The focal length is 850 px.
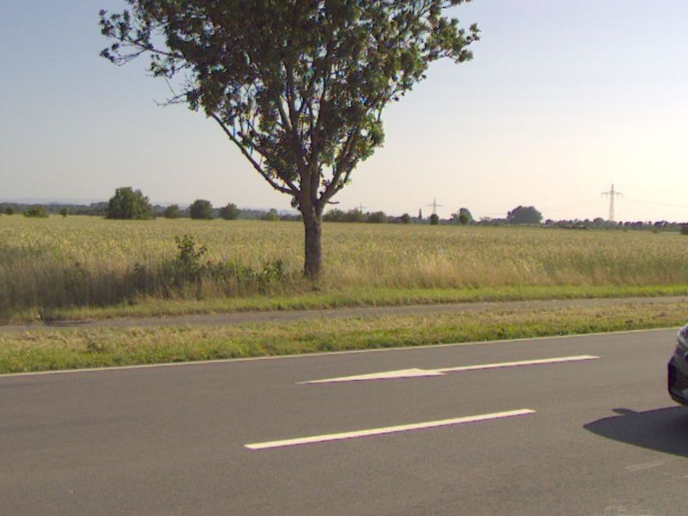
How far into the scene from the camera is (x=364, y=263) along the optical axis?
2733cm

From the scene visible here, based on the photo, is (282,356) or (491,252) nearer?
(282,356)

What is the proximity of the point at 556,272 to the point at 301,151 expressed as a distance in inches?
456

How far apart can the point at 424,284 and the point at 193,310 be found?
8.31m

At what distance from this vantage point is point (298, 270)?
2261 centimetres

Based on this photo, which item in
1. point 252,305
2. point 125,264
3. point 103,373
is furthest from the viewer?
point 125,264

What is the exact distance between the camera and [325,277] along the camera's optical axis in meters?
22.9

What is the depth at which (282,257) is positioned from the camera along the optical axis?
26557 millimetres

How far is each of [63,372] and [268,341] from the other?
3.62m

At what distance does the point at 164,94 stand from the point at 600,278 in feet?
52.0

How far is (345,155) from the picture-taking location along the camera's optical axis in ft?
75.6

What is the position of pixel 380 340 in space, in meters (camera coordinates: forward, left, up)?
(12.43, -0.48, -1.12)

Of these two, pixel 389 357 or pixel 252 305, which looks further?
pixel 252 305

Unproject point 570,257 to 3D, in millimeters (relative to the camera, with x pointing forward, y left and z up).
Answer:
(31981, -7850, 71)

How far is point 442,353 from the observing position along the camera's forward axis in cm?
1106

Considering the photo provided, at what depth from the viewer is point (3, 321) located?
1459cm

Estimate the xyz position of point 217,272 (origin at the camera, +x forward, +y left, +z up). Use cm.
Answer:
(2130, 319, -35)

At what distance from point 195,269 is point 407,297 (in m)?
5.39

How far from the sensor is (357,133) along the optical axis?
23290mm

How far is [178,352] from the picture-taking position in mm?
10340

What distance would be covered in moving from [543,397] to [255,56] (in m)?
16.4

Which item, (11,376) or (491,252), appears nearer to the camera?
(11,376)

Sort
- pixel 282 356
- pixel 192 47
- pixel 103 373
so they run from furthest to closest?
pixel 192 47 > pixel 282 356 > pixel 103 373
